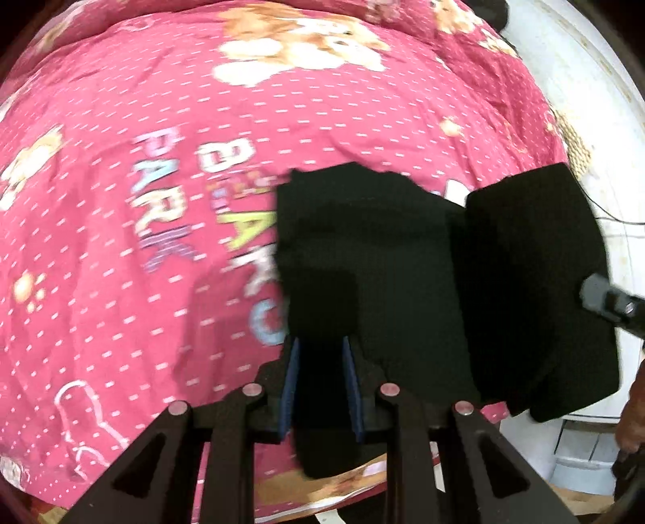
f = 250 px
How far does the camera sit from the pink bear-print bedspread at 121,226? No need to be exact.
12cm
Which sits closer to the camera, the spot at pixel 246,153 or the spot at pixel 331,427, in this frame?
the spot at pixel 331,427
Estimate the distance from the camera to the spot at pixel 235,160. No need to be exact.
15cm
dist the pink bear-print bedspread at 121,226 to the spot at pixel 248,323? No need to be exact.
11cm
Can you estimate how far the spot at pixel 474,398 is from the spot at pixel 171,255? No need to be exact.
24cm
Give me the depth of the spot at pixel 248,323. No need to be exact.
14cm
